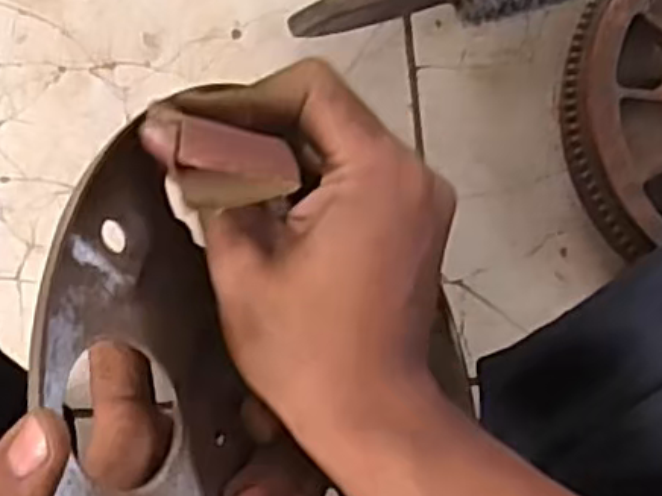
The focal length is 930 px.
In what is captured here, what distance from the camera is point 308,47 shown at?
0.73 meters

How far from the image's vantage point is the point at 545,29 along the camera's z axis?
75.5 centimetres

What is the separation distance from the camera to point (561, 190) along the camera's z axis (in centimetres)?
74.1

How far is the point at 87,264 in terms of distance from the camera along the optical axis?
0.29 meters

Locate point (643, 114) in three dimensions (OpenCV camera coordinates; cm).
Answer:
(23.5, -10.1, 71.9)

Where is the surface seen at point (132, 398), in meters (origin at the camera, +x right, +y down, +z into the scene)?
(-0.068, 0.052, 0.315)

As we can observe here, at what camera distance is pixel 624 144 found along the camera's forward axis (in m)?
0.70

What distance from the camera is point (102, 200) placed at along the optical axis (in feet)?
0.99

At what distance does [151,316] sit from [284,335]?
0.05 metres

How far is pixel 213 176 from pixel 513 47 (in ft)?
1.70

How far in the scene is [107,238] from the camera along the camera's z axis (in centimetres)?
30.0

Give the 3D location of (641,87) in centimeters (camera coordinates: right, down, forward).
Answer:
(23.3, -12.1, 71.7)

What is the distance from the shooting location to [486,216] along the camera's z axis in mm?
733

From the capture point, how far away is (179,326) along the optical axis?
321 millimetres
